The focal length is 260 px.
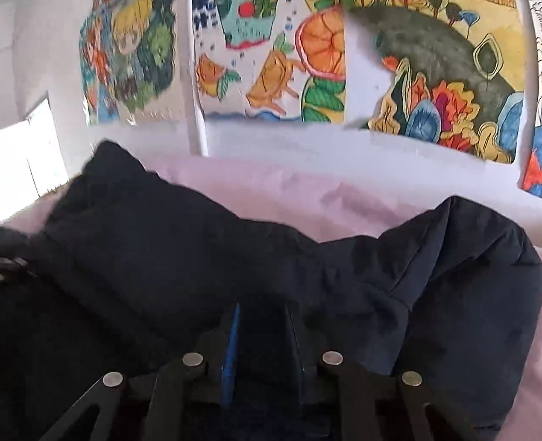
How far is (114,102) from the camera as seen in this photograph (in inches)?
21.40

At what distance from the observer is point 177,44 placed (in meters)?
0.391

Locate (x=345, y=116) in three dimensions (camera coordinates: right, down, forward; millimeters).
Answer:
(103, -143, 332)

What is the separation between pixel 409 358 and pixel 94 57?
885 mm

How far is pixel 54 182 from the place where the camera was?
1.123 metres

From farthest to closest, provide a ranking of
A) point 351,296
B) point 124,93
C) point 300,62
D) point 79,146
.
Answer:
point 79,146 → point 124,93 → point 300,62 → point 351,296

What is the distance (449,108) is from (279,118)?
245 millimetres

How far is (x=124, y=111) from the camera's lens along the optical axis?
0.541 meters

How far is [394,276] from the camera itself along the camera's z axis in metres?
0.124

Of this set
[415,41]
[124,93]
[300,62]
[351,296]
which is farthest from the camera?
[124,93]

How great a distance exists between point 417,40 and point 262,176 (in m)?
0.286

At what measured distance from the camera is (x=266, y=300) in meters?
0.120

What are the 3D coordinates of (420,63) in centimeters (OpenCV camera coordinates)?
(18.8, -20.1, 24.7)

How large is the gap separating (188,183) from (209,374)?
0.293 meters

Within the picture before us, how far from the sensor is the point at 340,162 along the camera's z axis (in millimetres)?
365

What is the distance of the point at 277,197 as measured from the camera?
0.311 meters

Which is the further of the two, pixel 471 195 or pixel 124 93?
pixel 124 93

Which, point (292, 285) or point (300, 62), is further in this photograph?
point (300, 62)

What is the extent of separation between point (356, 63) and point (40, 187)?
76.23 inches

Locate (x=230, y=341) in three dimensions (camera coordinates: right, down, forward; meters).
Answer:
(-0.014, 0.041, 0.082)

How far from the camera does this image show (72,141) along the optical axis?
0.780 metres

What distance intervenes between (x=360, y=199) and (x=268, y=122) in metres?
0.190
